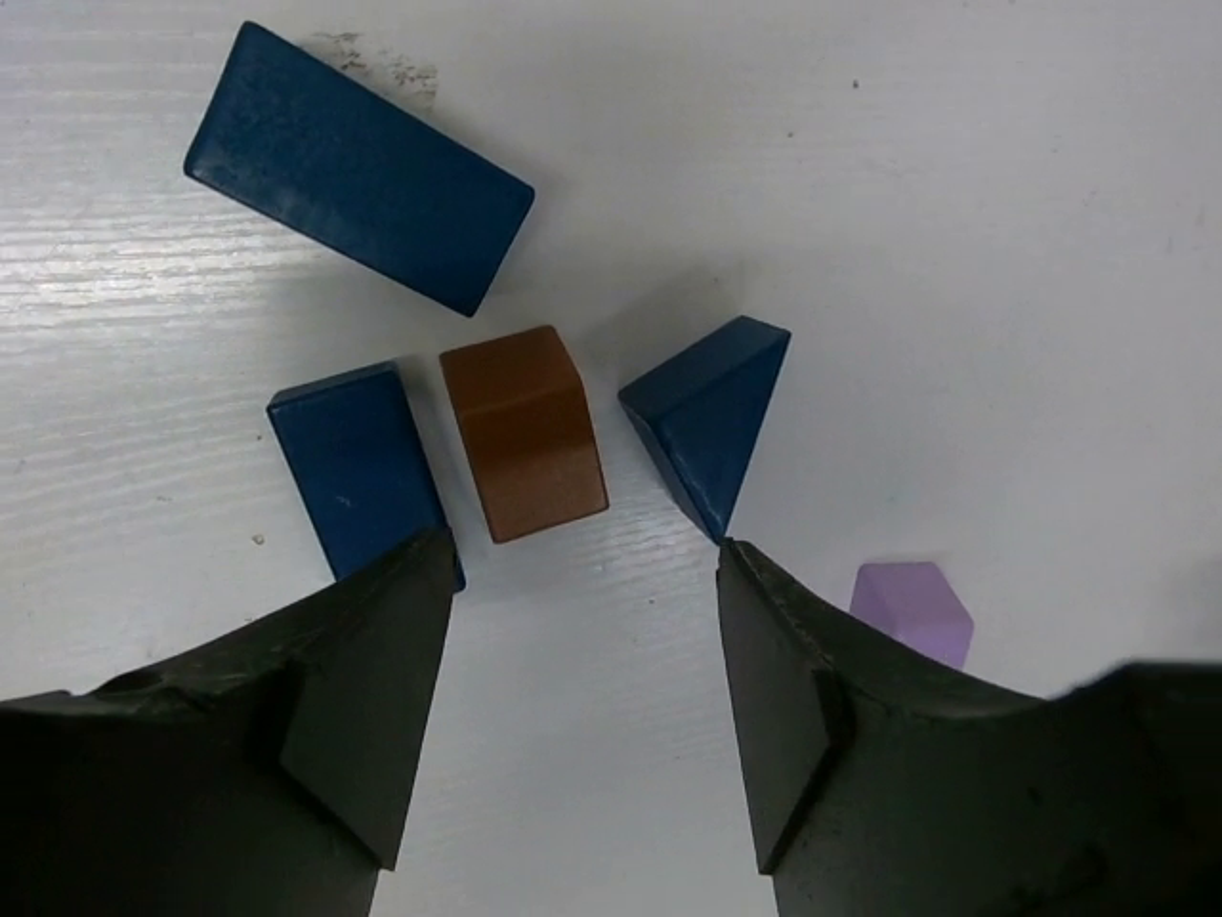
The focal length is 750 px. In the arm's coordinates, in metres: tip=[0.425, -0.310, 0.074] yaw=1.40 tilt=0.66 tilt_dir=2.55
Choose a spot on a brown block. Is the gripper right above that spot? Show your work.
Brown block: at (516, 386)
Spot straight below the gripper: (544, 497)
Error right in the picture ≈ -0.006 m
Error up in the picture ≈ 0.026 m
Picture right, in the arm's axes = (cos(yaw), sin(yaw)) = (cos(1.40), sin(1.40)) = (0.170, 0.985)
Picture up, in the arm's axes = (-sin(yaw), cos(yaw)) = (-0.985, 0.170)
Move = error right × picture right + error up × picture up = -0.006 × (0.170, 0.985) + 0.026 × (-0.985, 0.170) = (-0.027, -0.001) m
Target = tip + move = (0.425, -0.310) + (-0.027, -0.001) = (0.398, -0.311) m
Length of the move = √((-0.027)² + (-0.001)²) = 0.027 m
Lined up (within 0.02 m)? 0.027 ≥ 0.02, so no
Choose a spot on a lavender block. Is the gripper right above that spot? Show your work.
Lavender block: at (909, 602)
Spot straight below the gripper: (544, 497)
Error right in the picture ≈ 0.118 m
Error up in the picture ≈ -0.050 m
Picture right, in the arm's axes = (cos(yaw), sin(yaw)) = (cos(1.40), sin(1.40)) = (0.170, 0.985)
Picture up, in the arm's axes = (-sin(yaw), cos(yaw)) = (-0.985, 0.170)
Move = error right × picture right + error up × picture up = 0.118 × (0.170, 0.985) + (-0.050) × (-0.985, 0.170) = (0.069, 0.108) m
Target = tip + move = (0.425, -0.310) + (0.069, 0.108) = (0.494, -0.202) m
Length of the move = √(0.069² + 0.108²) = 0.128 m
Lined up (within 0.02 m)? 0.128 ≥ 0.02, so no
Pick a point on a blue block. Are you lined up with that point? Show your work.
Blue block: at (294, 142)
Spot straight below the gripper: (544, 497)
Error right in the picture ≈ -0.048 m
Error up in the picture ≈ 0.076 m
Picture right, in the arm's axes = (cos(yaw), sin(yaw)) = (cos(1.40), sin(1.40)) = (0.170, 0.985)
Picture up, in the arm's axes = (-sin(yaw), cos(yaw)) = (-0.985, 0.170)
Move = error right × picture right + error up × picture up = -0.048 × (0.170, 0.985) + 0.076 × (-0.985, 0.170) = (-0.083, -0.034) m
Target = tip + move = (0.425, -0.310) + (-0.083, -0.034) = (0.342, -0.344) m
Length of the move = √((-0.083)² + (-0.034)²) = 0.090 m
Lined up (within 0.02 m)? 0.090 ≥ 0.02, so no
